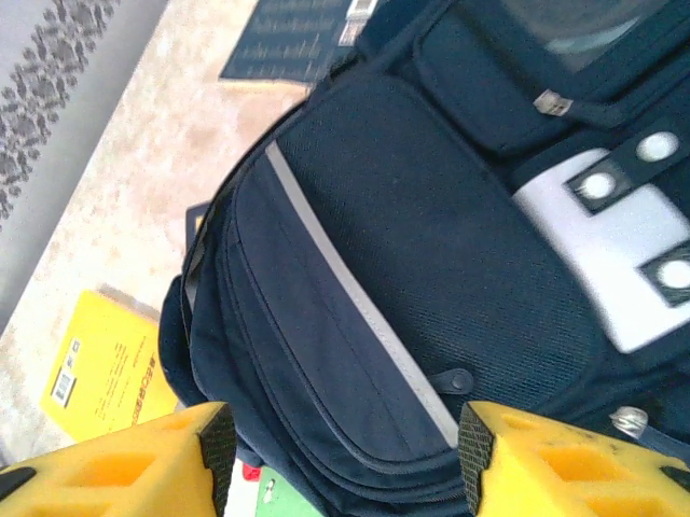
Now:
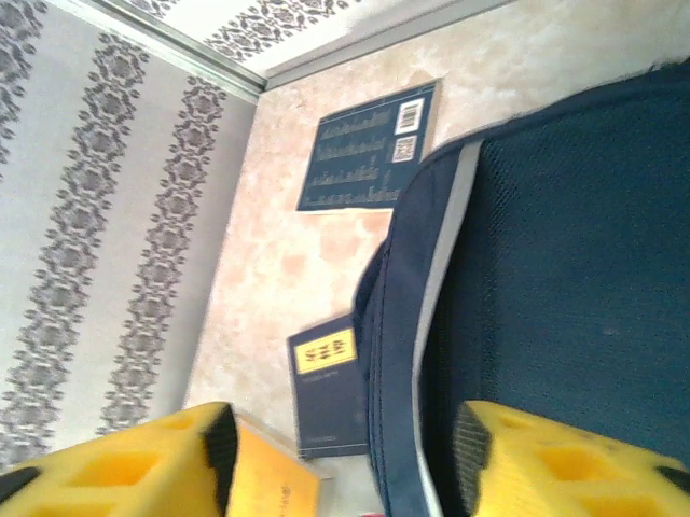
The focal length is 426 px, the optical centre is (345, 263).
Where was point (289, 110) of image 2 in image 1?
out of view
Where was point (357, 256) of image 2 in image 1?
hidden
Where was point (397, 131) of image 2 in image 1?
[349, 13]
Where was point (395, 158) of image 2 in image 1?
[341, 41]
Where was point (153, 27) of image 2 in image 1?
out of view
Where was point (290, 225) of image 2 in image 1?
[205, 97]
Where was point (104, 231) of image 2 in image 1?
out of view
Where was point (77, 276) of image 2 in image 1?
out of view
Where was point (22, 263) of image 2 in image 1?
out of view
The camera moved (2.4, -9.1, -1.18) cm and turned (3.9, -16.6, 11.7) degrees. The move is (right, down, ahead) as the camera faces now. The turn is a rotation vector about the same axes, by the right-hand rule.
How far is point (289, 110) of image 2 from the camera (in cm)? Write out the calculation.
Match in image 1: out of view, so can't triangulate
Depth by eye ~ 62.8 cm
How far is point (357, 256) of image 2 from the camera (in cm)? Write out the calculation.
Match in image 1: hidden, so can't triangulate
Depth by eye ~ 45.2 cm
